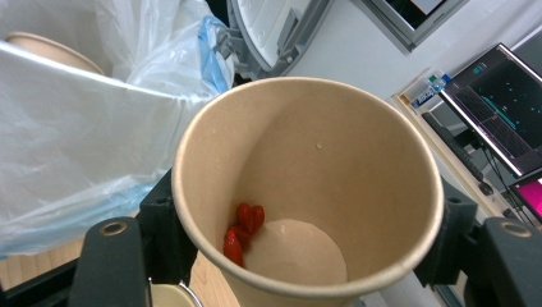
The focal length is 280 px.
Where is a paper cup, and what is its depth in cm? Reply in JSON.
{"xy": [307, 192], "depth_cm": 14.3}
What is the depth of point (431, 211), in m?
0.067
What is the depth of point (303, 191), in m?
0.144
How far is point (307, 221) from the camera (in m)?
0.158
